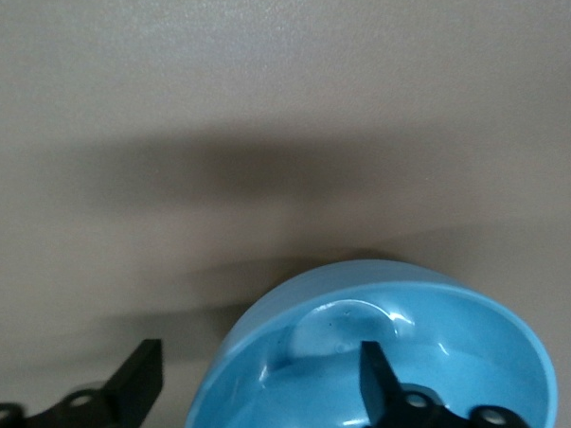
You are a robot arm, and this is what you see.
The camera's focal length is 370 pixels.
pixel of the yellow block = Yellow block not visible.
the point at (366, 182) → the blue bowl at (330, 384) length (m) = 0.099
